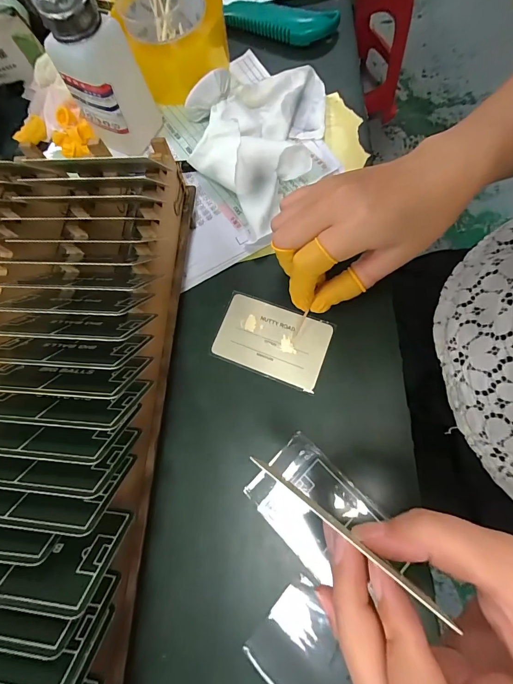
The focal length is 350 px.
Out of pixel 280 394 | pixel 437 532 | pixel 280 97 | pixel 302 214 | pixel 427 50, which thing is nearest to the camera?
pixel 437 532

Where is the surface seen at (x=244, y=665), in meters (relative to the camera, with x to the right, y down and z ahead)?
(-0.009, 0.199, 0.239)

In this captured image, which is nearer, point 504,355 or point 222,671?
point 222,671

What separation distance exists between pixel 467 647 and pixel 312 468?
0.109m

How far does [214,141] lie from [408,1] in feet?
3.319

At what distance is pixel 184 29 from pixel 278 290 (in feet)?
0.987

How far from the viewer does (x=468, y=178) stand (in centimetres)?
22.2

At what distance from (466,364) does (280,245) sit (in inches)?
9.32

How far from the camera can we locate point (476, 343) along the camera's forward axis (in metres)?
0.345

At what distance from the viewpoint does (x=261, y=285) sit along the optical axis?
29.0cm

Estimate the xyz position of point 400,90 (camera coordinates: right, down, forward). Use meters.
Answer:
(0.494, -0.870, 1.138)

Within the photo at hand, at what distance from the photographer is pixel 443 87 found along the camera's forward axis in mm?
1149

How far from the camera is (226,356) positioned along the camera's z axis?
0.911 feet

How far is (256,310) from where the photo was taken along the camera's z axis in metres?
0.285

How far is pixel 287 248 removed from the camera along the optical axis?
229 mm

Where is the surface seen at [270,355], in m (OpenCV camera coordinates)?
(0.011, 0.009, 0.275)

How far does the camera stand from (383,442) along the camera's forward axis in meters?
0.262

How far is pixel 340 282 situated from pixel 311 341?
0.181ft

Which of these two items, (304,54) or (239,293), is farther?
(304,54)

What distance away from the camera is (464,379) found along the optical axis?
353 millimetres

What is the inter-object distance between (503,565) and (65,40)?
39.4cm

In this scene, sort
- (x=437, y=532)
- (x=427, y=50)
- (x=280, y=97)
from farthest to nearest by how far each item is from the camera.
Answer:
(x=427, y=50)
(x=280, y=97)
(x=437, y=532)

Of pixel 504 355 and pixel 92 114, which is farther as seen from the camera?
pixel 504 355
